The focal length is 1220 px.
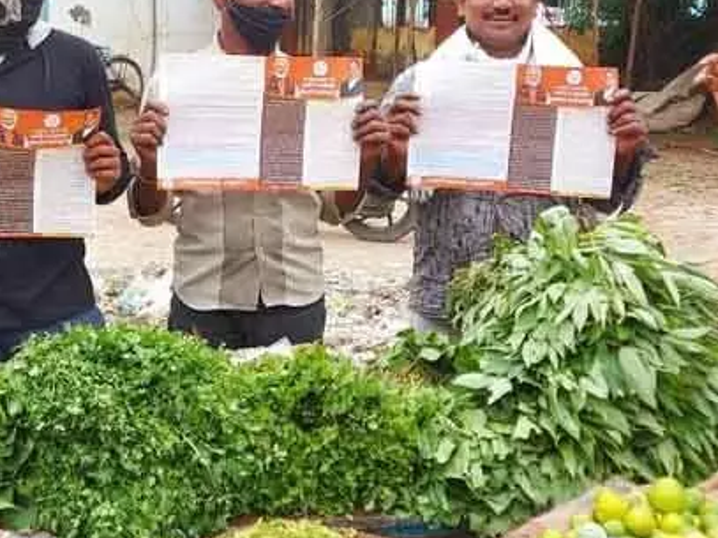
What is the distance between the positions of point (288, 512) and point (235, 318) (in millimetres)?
1139

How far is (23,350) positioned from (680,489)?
1584mm

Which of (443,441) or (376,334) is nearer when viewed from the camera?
(443,441)

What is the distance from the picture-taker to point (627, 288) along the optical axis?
10.6 ft

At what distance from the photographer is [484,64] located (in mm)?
3709

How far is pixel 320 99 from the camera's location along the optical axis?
3671 mm

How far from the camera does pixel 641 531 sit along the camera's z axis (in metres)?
2.81

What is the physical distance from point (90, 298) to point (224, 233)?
1.60 feet

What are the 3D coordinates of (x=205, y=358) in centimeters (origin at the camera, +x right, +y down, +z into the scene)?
(-38, 22, 301)

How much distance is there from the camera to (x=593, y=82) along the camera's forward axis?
3.75m

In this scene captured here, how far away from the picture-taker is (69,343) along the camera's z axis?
2.94 m

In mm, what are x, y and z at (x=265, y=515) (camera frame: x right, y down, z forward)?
(-227, 589, 2950)

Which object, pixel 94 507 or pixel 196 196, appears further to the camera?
pixel 196 196

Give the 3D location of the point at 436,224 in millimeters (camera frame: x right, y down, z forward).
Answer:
(239, -142, 3936)

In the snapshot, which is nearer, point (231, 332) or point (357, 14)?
point (231, 332)

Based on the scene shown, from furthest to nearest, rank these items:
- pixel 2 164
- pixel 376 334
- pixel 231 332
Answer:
pixel 376 334
pixel 231 332
pixel 2 164

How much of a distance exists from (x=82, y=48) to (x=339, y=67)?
31.6 inches

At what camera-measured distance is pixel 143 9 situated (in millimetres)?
22292

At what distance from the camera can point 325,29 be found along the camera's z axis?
2165cm

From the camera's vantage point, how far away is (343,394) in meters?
2.99

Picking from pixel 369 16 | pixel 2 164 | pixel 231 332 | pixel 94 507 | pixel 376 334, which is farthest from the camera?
pixel 369 16

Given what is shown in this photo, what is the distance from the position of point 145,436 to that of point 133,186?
1229 millimetres

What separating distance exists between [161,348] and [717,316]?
151 cm
